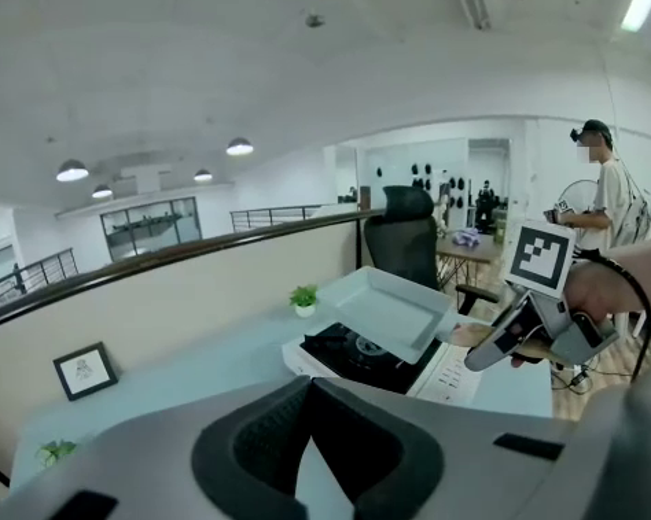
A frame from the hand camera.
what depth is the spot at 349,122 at 3.32 metres
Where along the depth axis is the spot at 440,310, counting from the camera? 0.35 metres
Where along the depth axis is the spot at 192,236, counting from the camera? 6.32 metres
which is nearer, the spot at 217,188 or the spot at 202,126 The spot at 202,126
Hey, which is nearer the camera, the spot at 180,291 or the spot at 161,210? The spot at 180,291
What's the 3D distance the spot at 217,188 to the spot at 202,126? 2.40 metres
